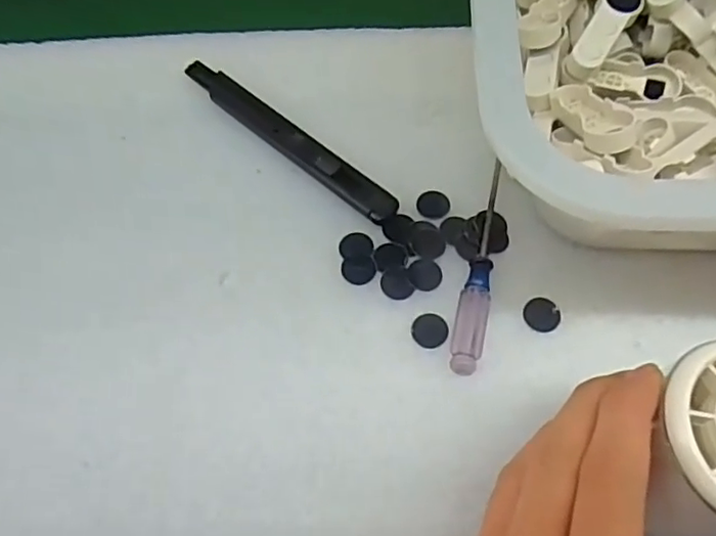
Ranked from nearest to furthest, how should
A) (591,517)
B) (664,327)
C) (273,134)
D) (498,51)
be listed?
(591,517)
(498,51)
(664,327)
(273,134)

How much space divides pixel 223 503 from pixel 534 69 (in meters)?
0.23

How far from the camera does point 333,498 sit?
0.23 m

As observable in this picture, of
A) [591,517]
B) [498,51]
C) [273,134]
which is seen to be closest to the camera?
[591,517]

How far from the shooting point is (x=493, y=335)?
260mm

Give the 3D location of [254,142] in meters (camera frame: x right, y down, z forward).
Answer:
(-0.051, -0.062, 0.309)

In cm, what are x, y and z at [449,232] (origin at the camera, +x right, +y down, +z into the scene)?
(4.1, -1.6, 28.2)

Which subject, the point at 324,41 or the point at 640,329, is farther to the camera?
the point at 324,41

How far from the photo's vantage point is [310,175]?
29.7 centimetres

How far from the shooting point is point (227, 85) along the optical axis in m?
0.32

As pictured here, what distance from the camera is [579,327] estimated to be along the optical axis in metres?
0.26

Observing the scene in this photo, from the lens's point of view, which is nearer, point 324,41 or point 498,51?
point 498,51

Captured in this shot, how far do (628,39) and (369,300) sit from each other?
172 millimetres

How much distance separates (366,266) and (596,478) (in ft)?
0.43

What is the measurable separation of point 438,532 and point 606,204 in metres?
0.13

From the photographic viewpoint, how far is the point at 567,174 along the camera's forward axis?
0.20 metres

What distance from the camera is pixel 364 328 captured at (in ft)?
0.87

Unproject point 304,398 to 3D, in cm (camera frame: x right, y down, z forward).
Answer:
(-2.2, 5.3, 25.3)

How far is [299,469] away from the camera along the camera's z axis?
0.789ft

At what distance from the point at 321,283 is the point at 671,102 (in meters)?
0.17

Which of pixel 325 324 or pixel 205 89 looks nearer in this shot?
pixel 325 324

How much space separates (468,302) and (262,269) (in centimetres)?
9.3

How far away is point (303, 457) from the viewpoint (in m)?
0.24
